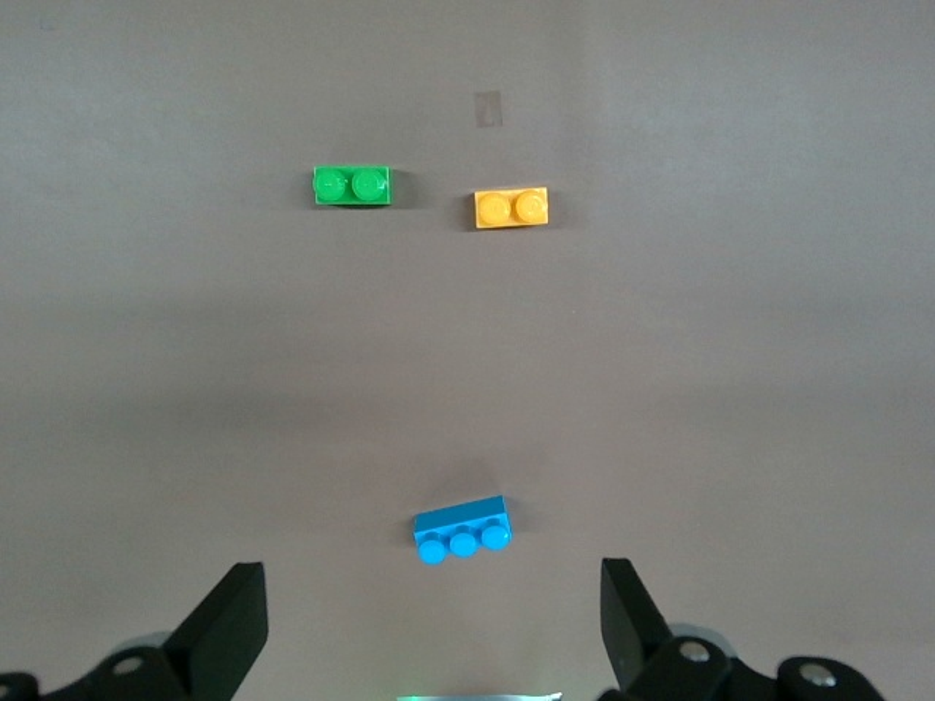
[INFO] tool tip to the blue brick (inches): 16.2
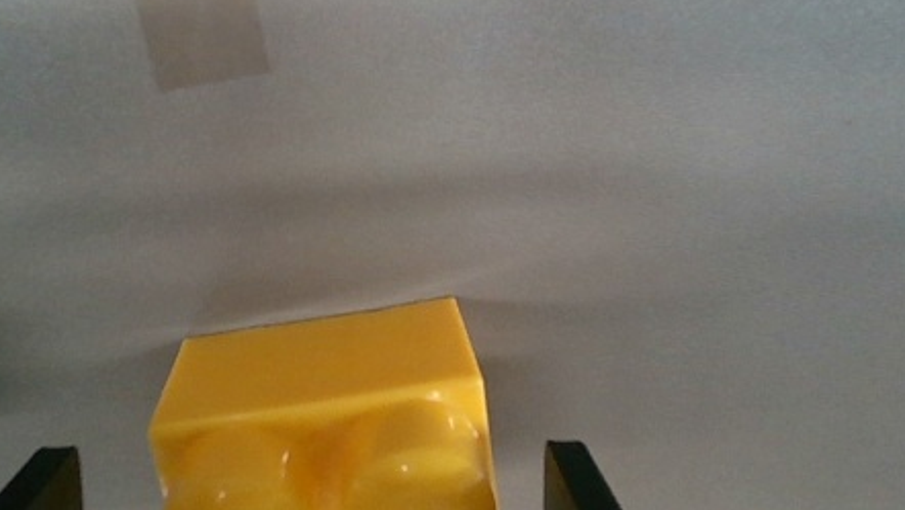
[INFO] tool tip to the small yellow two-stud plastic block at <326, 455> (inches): 0.6
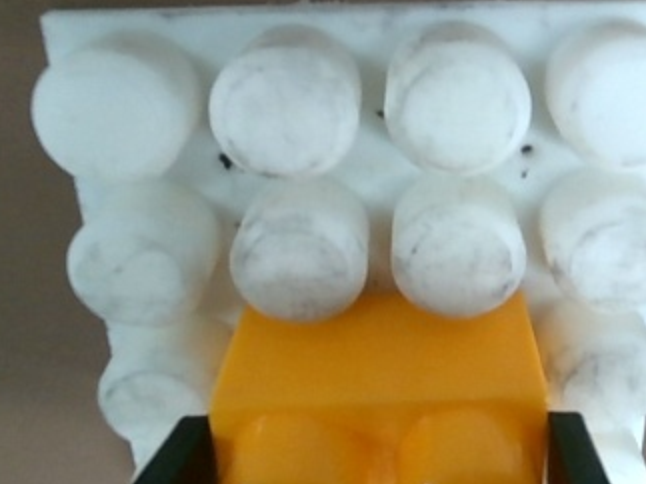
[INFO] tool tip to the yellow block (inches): 0.9
